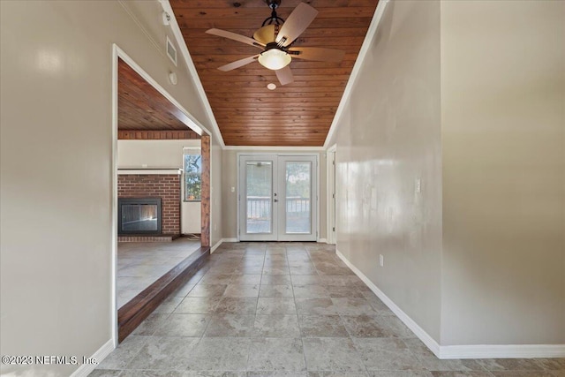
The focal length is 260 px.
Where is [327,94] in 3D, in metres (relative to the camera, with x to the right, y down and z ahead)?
(0.73, -1.50, 4.19)

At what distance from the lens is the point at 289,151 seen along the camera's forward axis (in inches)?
232

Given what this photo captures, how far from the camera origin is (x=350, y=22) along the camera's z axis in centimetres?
304

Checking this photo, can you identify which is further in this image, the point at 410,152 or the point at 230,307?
the point at 230,307

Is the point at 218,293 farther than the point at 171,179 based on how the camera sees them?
No

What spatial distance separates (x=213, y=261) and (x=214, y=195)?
4.36 ft

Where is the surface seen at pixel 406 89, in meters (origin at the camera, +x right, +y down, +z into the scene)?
(1.08, -0.86, 2.28)

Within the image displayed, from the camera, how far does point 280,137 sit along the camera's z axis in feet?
18.0

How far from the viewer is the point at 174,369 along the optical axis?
68.6 inches

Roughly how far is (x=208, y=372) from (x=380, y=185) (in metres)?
2.25

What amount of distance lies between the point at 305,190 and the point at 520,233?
14.0 ft

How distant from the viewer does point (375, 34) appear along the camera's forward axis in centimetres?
298

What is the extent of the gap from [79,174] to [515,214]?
290 cm

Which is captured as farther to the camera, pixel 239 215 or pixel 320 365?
pixel 239 215

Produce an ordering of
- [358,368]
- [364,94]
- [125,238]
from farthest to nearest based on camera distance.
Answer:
[125,238] → [364,94] → [358,368]

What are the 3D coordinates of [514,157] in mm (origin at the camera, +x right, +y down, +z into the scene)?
(1619, -216, 1830)

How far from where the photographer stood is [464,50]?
71.7 inches

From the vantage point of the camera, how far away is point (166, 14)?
2.78 metres

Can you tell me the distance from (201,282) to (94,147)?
7.28 feet

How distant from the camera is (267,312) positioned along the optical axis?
8.30 ft

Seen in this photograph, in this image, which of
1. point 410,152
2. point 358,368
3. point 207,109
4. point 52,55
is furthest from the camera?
point 207,109

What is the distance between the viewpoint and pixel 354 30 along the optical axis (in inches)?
123

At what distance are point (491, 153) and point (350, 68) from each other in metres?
2.37
